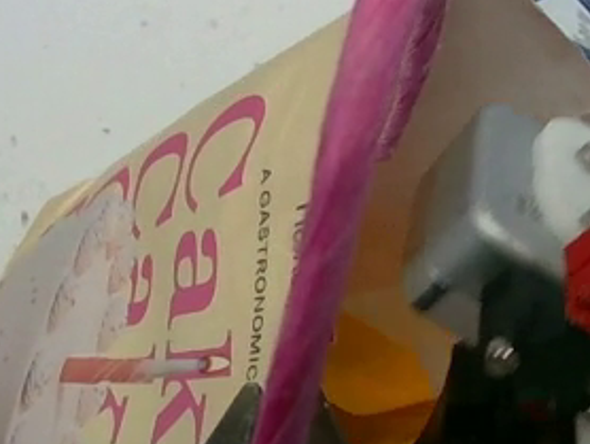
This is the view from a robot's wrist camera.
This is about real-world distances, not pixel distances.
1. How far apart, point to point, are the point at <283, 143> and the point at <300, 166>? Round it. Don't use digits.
one centimetre
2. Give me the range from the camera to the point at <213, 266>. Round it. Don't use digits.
seventeen centimetres
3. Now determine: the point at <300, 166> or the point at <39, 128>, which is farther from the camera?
the point at <39, 128>
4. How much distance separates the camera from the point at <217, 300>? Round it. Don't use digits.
seventeen centimetres
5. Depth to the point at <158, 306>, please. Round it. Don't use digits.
nineteen centimetres
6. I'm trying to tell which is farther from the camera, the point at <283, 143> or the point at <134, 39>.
the point at <134, 39>
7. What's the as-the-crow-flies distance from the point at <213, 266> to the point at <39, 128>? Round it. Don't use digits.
thirty-six centimetres
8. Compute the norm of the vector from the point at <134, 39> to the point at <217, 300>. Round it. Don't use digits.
forty centimetres
